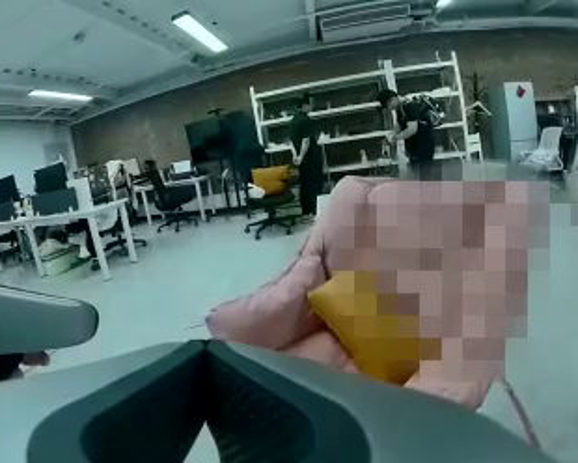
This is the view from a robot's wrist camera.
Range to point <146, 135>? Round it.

From where the picture was taken, point <146, 135> is about 459cm away.

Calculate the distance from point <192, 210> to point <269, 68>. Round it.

Between point <192, 210> and point <269, 68>, the distance is 279cm.

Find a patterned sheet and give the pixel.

I don't see the patterned sheet anywhere in the frame.

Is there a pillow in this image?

yes

